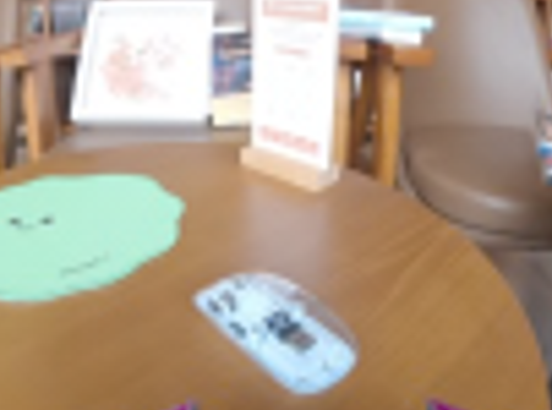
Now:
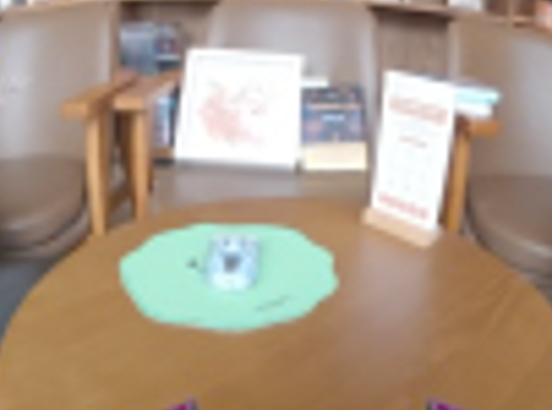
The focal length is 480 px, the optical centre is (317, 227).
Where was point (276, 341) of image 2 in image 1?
[69, 318]
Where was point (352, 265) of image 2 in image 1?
[211, 216]
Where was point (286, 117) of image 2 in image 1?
[196, 67]
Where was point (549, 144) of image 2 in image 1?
[504, 89]
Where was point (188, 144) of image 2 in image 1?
[89, 104]
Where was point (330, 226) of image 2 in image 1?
[199, 172]
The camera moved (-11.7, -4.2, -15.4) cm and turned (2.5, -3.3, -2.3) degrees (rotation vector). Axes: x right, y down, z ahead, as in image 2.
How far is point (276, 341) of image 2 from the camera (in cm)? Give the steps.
Same point in image 1: (69, 318)
Lens distortion: too large to triangulate
Depth by eye ≈ 45.5 cm
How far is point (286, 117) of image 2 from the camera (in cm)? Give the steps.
Same point in image 1: (196, 67)
Lens distortion: too large to triangulate
Depth by eye ≈ 113.6 cm
